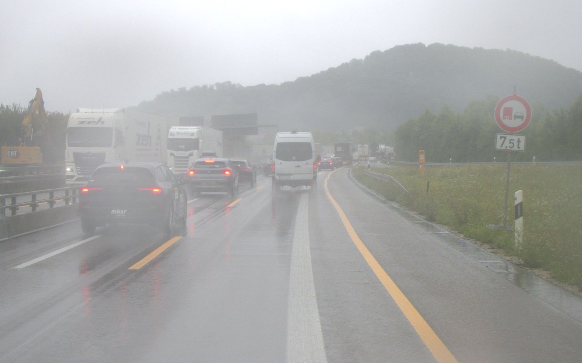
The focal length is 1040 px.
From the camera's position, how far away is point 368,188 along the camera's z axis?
68.2 feet

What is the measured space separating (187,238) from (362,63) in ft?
16.1

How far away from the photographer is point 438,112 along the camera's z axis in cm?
2067

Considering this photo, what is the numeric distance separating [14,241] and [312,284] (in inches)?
306

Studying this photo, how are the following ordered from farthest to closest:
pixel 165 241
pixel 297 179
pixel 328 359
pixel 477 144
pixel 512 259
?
pixel 297 179
pixel 477 144
pixel 165 241
pixel 512 259
pixel 328 359

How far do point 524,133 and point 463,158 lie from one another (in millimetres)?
1275

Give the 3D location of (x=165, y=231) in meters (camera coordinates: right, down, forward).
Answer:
(-2.31, 1.00, 19.47)

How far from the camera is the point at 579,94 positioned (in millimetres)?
20076

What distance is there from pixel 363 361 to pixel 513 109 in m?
13.2

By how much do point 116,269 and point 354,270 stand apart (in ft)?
15.6

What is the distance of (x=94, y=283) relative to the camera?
19.2 m

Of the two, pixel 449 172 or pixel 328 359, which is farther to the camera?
pixel 449 172

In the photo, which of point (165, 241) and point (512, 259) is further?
point (165, 241)

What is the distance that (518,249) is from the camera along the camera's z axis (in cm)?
1785

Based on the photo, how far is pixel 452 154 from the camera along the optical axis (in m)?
20.6

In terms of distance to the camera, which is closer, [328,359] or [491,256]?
[328,359]

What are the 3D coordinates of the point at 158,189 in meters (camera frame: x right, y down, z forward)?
(-2.44, 0.21, 19.43)

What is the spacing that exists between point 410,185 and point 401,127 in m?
1.17

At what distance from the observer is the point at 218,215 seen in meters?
39.1

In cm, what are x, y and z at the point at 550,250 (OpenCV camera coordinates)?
(412, 113, 1639)

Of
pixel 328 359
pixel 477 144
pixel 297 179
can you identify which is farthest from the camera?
pixel 297 179

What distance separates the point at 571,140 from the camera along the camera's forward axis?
66.1 ft

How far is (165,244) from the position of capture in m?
19.3
